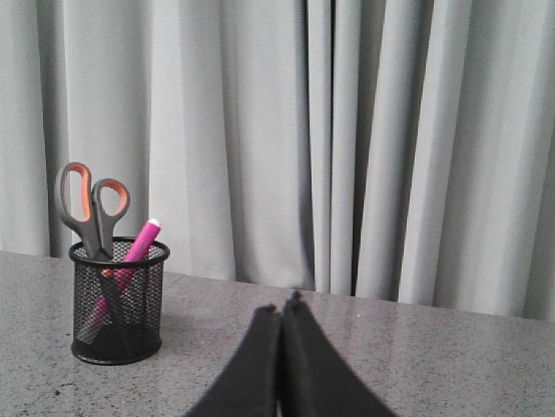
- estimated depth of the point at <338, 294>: 27 in.
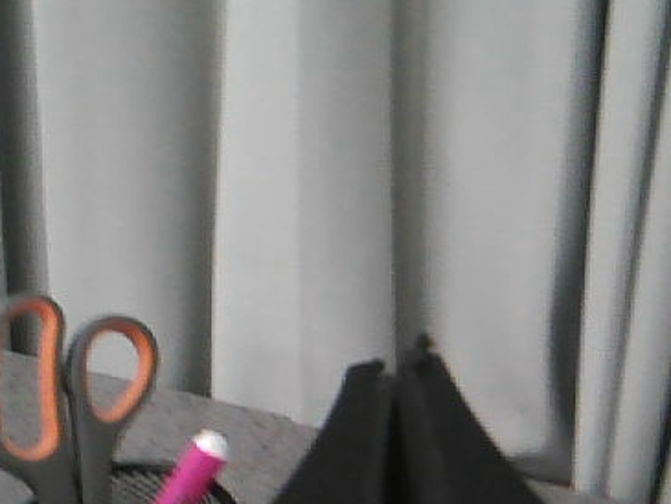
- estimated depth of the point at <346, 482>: 3 in.
